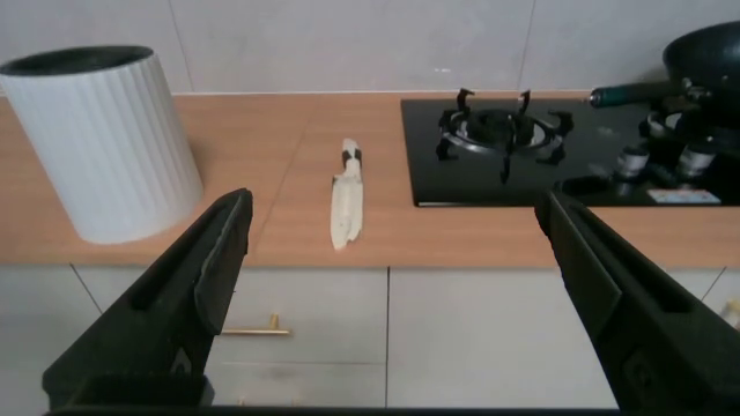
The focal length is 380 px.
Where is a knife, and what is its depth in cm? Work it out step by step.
Pixel: (346, 208)
Edge pixels: (332, 193), (363, 195)
Size in the image = √((363 - 332)² + (195 - 193)²) = 31 px
Real size ≈ 4.4 cm
Depth = focal length · real size / size in the image = 380 · 4.4 / 31 = 53.9 cm
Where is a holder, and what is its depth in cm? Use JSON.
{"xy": [104, 138], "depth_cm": 38.1}
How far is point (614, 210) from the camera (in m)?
0.498
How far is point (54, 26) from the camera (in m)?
0.860
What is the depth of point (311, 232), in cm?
46.9
